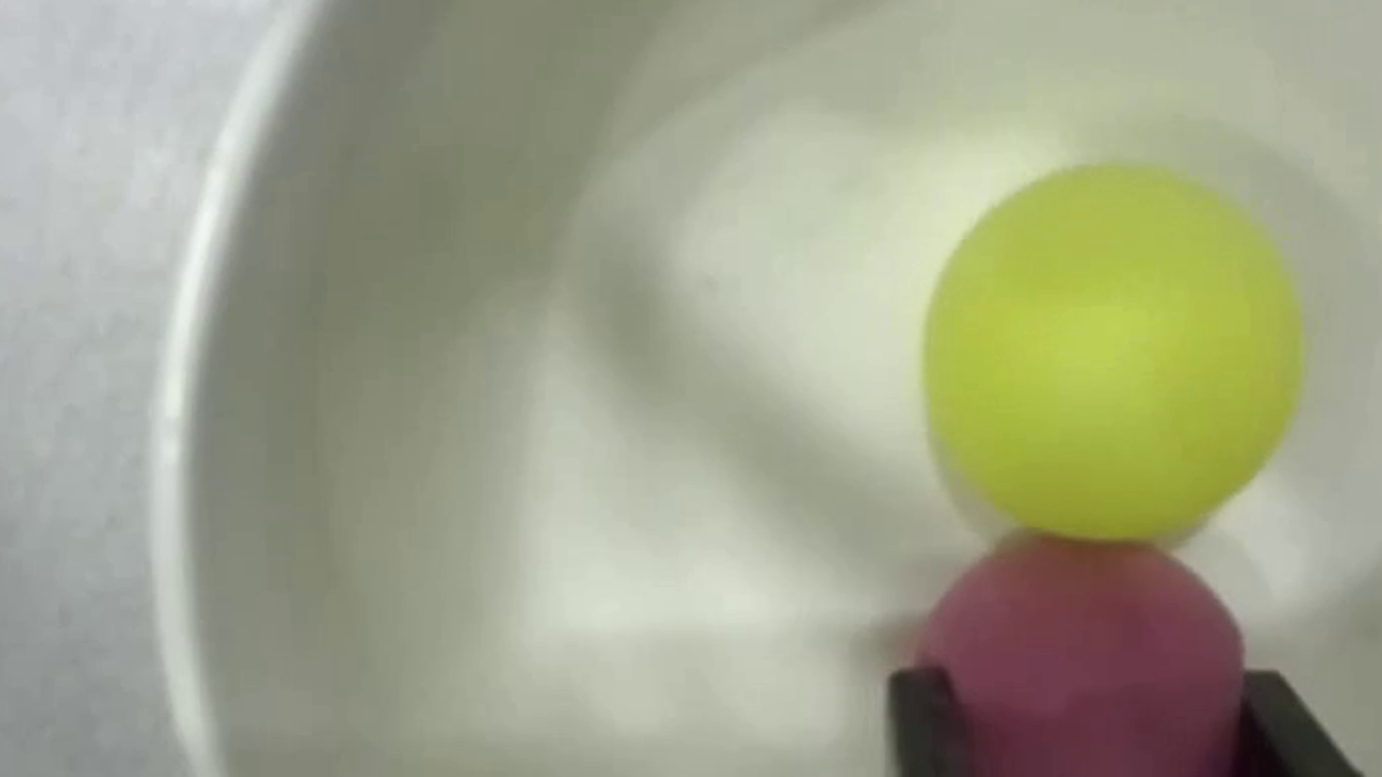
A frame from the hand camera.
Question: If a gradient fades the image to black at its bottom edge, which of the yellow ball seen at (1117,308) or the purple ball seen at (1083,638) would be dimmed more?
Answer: the purple ball

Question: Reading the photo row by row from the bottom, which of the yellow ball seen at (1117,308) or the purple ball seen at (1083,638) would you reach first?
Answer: the purple ball

